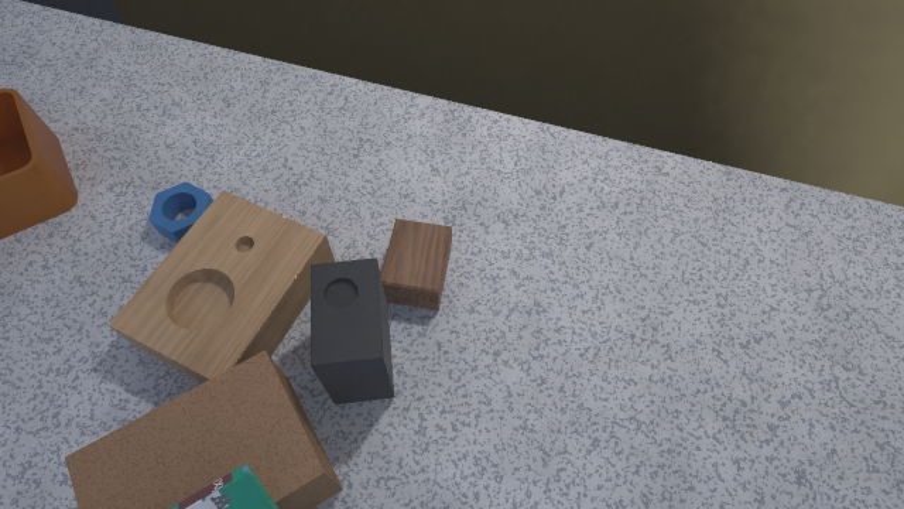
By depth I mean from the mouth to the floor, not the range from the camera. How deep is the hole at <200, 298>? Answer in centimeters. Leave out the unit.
1.1
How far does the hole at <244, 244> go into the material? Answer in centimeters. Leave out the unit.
0.8
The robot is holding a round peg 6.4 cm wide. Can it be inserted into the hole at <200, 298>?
nope
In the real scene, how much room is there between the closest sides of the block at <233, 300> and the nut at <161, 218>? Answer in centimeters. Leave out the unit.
0.9
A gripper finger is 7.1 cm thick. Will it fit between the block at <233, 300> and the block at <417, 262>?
nope
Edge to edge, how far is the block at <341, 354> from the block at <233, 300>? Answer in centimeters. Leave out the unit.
2.1
